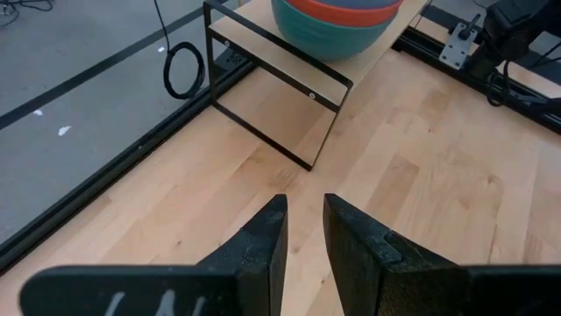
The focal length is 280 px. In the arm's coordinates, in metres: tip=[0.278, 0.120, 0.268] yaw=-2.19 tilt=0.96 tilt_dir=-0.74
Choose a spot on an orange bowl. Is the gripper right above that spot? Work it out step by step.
Orange bowl: pixel (344, 17)
Spot straight below the gripper: (253, 307)
Offset right in the image ≈ 0.057 m
Offset up in the image ≈ 0.222 m
Image right, in the arm's axes = (cos(yaw), sin(yaw)) = (cos(-2.19), sin(-2.19)) = (-0.580, -0.814)
Image up, in the arm's axes = (-sin(yaw), cos(yaw)) = (0.814, -0.580)
Move = offset right × image right + offset up × image up = 0.057 × (-0.580, -0.814) + 0.222 × (0.814, -0.580) = (0.148, -0.175) m
New position = tip + move = (0.278, 0.120) + (0.148, -0.175) = (0.426, -0.055) m
Length of the move = √(0.148² + (-0.175)²) = 0.229 m
Lined up (within 0.02 m)? 0.229 ≥ 0.02, so no
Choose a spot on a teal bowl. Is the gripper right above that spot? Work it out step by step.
Teal bowl: pixel (331, 42)
Spot straight below the gripper: (253, 307)
Offset right in the image ≈ 0.054 m
Offset up in the image ≈ 0.229 m
Image right, in the arm's axes = (cos(yaw), sin(yaw)) = (cos(-2.19), sin(-2.19)) = (-0.580, -0.814)
Image up, in the arm's axes = (-sin(yaw), cos(yaw)) = (0.814, -0.580)
Move = offset right × image right + offset up × image up = 0.054 × (-0.580, -0.814) + 0.229 × (0.814, -0.580) = (0.155, -0.177) m
New position = tip + move = (0.278, 0.120) + (0.155, -0.177) = (0.433, -0.057) m
Length of the move = √(0.155² + (-0.177)²) = 0.235 m
Lined up (within 0.02 m)? 0.235 ≥ 0.02, so no
